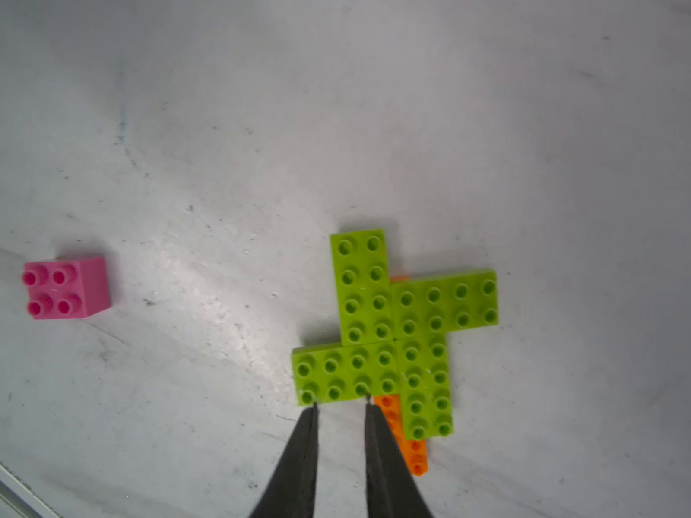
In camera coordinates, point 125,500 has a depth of 0.204m.
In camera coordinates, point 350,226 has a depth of 0.186m.
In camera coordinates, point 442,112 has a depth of 0.180m.
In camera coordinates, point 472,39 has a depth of 0.176m.
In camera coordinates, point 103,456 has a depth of 0.200m.
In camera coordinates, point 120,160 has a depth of 0.177m.
